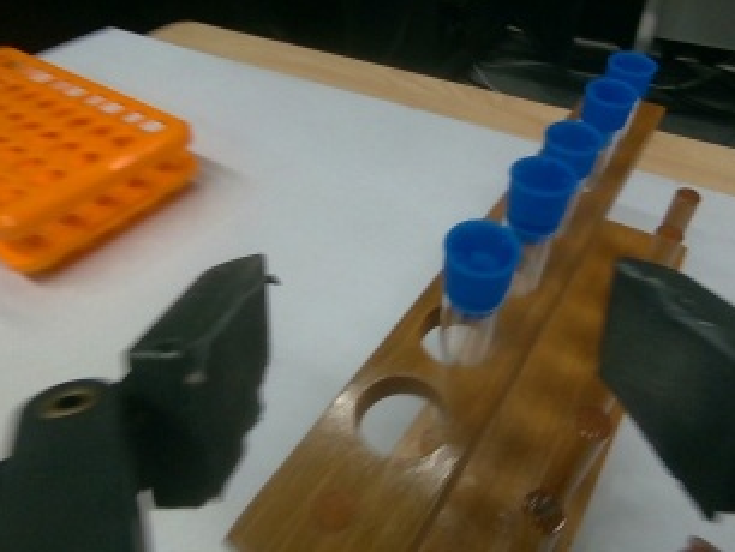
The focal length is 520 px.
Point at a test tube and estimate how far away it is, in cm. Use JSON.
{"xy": [481, 246], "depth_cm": 11.4}
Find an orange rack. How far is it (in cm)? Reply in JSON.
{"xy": [39, 154], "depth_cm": 30.0}
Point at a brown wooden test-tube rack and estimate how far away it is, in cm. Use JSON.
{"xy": [481, 486], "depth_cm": 18.4}
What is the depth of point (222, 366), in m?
0.073
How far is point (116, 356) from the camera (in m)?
0.251
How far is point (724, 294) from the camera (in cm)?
26.4
